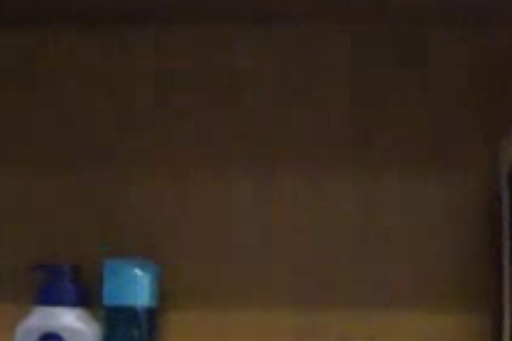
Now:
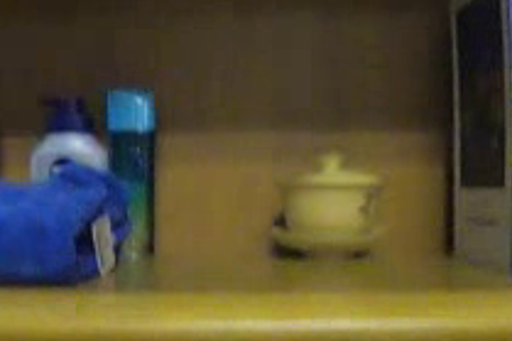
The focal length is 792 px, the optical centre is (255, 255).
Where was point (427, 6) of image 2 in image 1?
[473, 166]
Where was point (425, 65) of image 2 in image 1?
[470, 236]
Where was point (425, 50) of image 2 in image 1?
[470, 218]
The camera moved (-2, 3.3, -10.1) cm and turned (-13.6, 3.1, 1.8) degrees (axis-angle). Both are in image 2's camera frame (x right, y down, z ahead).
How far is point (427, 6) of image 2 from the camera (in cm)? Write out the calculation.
In image 1: (473, 166)
Lens distortion: too large to triangulate
Depth by eye ≈ 73.5 cm
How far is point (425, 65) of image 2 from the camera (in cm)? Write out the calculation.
In image 1: (470, 236)
Lens distortion: too large to triangulate
Depth by eye ≈ 74.2 cm
